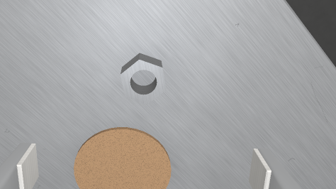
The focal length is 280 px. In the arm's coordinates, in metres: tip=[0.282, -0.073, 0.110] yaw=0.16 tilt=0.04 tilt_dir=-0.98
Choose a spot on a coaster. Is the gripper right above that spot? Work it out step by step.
Coaster: at (122, 168)
Where the gripper would land: (144, 69)
Offset right in the picture ~ -0.020 m
Offset up in the picture ~ -0.119 m
Picture right, in the arm's axes = (cos(yaw), sin(yaw)) = (cos(0.16), sin(0.16)) = (0.987, 0.159)
Picture up, in the arm's axes = (-sin(yaw), cos(yaw)) = (-0.159, 0.987)
Move = offset right * picture right + offset up * picture up = -0.020 * (0.987, 0.159) + (-0.119) * (-0.159, 0.987) = (-0.001, -0.121) m
Target = tip + move = (0.282, -0.073) + (-0.001, -0.121) = (0.281, -0.194) m
Distance to move = sqrt((-0.001)**2 + (-0.121)**2) = 0.121 m
Lined up (within 0.02 m)? 0.121 >= 0.02, so no
